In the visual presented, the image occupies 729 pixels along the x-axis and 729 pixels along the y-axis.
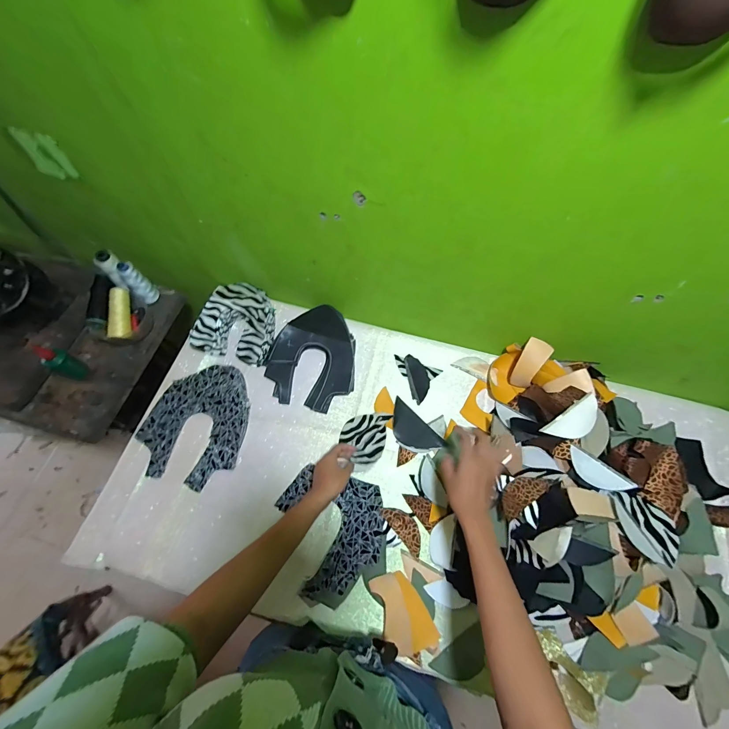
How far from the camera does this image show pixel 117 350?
0.733 m

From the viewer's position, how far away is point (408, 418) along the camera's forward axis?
683mm

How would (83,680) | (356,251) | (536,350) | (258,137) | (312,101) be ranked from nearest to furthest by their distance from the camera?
(83,680) < (312,101) < (258,137) < (356,251) < (536,350)

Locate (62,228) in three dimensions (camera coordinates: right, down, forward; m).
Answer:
(-0.737, -0.333, 0.806)

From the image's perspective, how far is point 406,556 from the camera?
0.591 meters

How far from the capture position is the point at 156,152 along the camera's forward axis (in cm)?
52.3

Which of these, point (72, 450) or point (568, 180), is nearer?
point (568, 180)

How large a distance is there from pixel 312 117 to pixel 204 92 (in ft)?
0.460

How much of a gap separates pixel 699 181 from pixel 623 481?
1.456 feet

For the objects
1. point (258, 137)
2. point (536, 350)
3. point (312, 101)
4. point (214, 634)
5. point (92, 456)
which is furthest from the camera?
point (92, 456)

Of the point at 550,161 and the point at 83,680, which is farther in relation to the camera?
the point at 550,161

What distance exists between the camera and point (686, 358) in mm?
613

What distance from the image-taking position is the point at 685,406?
0.695m

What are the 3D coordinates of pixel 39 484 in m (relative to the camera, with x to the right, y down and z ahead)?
(-1.235, 0.455, 1.257)

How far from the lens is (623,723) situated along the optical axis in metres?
0.500

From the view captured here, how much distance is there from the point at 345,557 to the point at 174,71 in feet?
2.430

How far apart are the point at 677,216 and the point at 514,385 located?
0.404 metres

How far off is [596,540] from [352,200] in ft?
2.091

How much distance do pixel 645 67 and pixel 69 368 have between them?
970mm

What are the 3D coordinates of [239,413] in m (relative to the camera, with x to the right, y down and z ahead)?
(-0.249, 0.098, 0.661)

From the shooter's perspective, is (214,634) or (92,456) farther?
(92,456)

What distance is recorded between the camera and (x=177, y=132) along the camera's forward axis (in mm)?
482

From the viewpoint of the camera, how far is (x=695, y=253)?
1.403 feet
